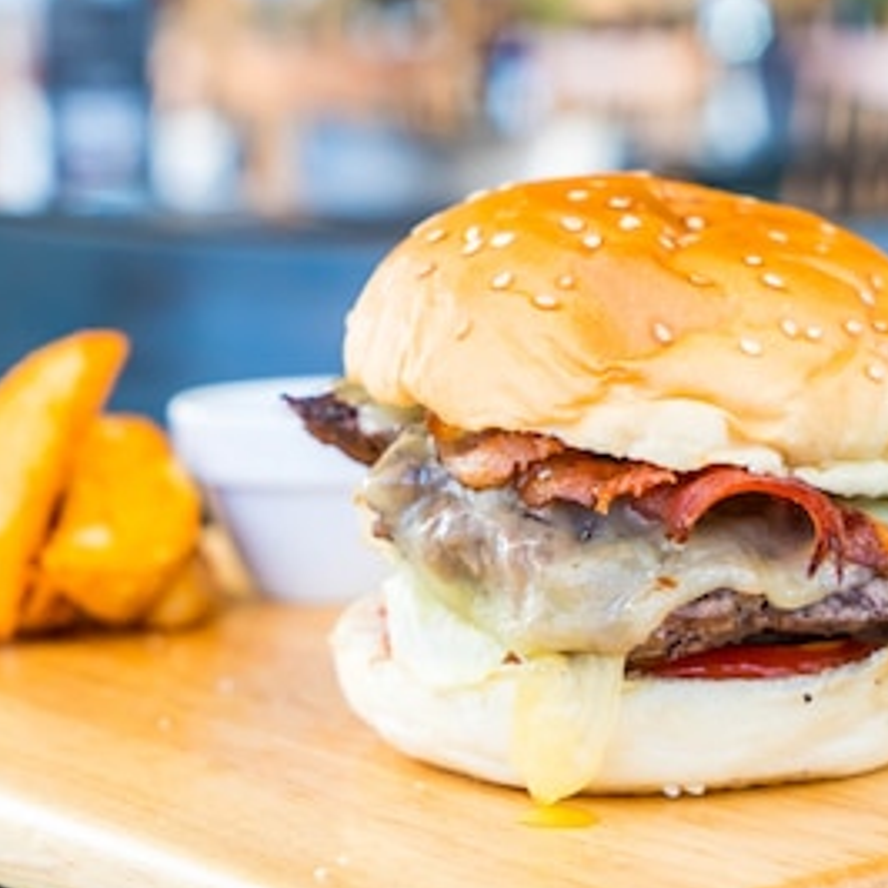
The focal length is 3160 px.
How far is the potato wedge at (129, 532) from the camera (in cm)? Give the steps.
Edges: (160, 429), (91, 618)
Physical size ≈ 3.7 cm
Apparent size = √((160 - 91)² + (618 - 429)²) = 201 px
Distance from the camera = focal length · physical size / apparent size = 3160 · 3.7 / 201 = 58.2 cm
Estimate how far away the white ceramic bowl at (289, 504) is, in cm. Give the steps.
Edges: (242, 381), (319, 603)
Physical size ≈ 4.6 cm
Apparent size = √((319 - 242)² + (603 - 381)²) = 235 px
Distance from the camera = focal length · physical size / apparent size = 3160 · 4.6 / 235 = 61.9 cm
